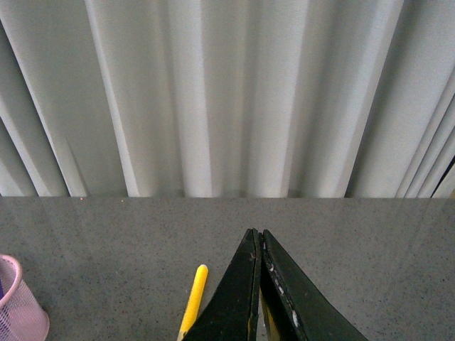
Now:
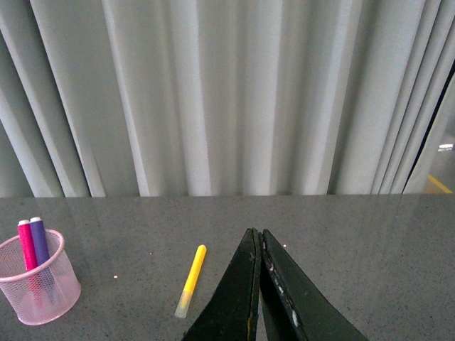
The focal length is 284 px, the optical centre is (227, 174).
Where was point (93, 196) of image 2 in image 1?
[72, 196]
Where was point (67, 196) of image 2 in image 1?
[40, 195]
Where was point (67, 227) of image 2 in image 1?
[38, 237]
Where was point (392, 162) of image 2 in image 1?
[425, 163]
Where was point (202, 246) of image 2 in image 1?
[203, 267]
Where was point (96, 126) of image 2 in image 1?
[73, 114]
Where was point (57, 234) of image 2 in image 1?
[12, 261]
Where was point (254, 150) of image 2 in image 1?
[263, 145]
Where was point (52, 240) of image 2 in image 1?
[9, 269]
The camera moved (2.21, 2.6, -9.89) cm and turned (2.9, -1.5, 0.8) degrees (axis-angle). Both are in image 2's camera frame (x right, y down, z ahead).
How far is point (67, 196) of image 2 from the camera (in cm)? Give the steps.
Match in image 1: (40, 195)
Lens distortion: small
With the camera's turn undone = (40, 195) rotated by (-2.9, 1.5, -0.8) degrees = (50, 212)
Parallax in x = 50 - 67 = -17 px
Pixels from centre = 50 - 227 = -177 px
Depth = (focal length × move right - pixels from centre × move ahead) / parallax = (284 × 2.21 - (-177) × (-9.89)) / (-17) = (627.64 - 1750.53) / (-17) = -1122.89 / (-17) = 66.1 cm
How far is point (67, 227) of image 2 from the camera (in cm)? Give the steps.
Match in image 1: (38, 237)
Lens distortion: small
With the camera's turn undone = (38, 237) rotated by (-2.9, 1.5, -0.8) degrees = (47, 254)
Parallax in y = 254 - 227 = 27 px
Pixels from centre = 254 - 174 = 80 px
Depth = (focal length × move down - pixels from centre × move ahead) / parallax = (284 × 2.6 - 80 × (-9.89)) / 27 = (738.4 - (-791.2)) / 27 = 1529.6 / 27 = 56.7 cm
